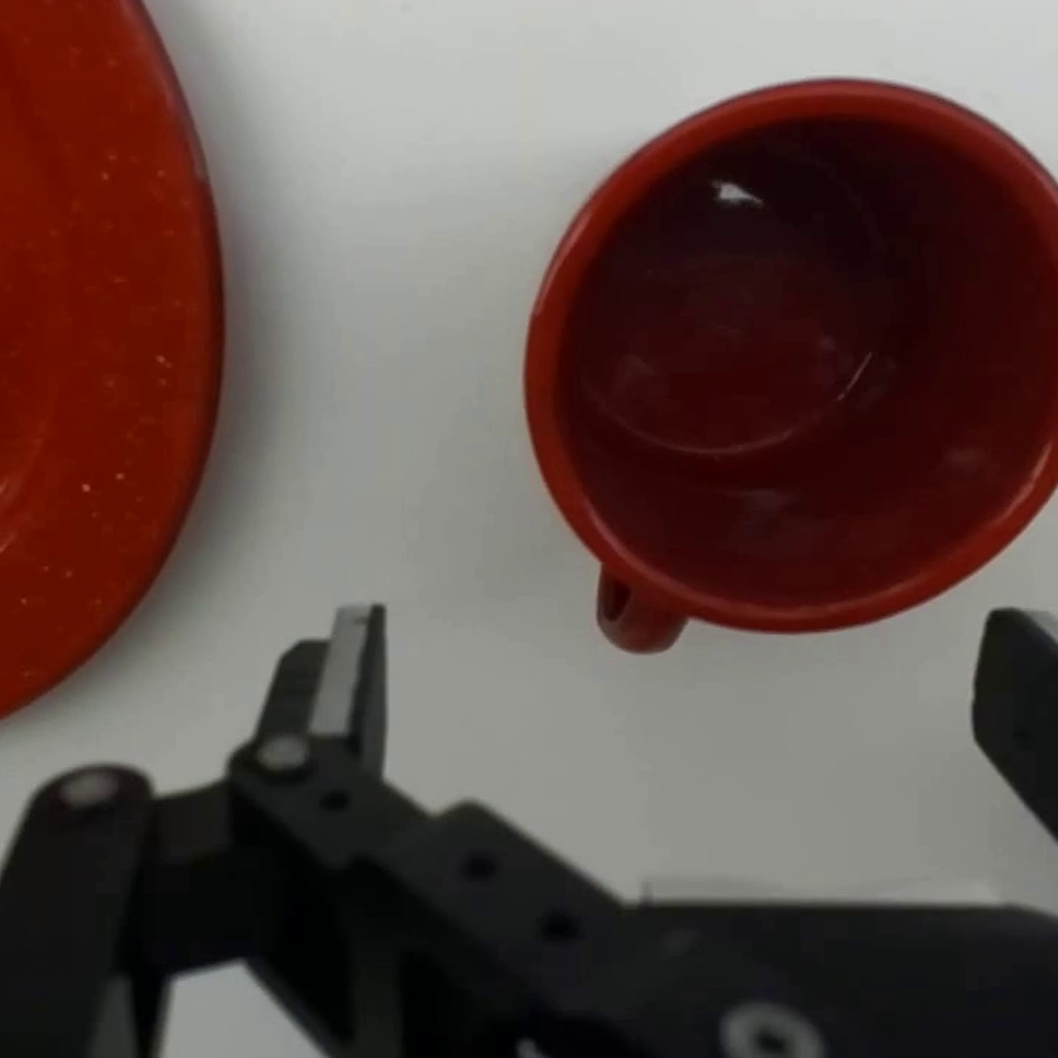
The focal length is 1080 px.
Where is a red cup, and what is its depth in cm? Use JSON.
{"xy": [814, 362], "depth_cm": 25.4}
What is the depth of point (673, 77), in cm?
23.7
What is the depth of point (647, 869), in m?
0.310
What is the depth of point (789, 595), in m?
0.194
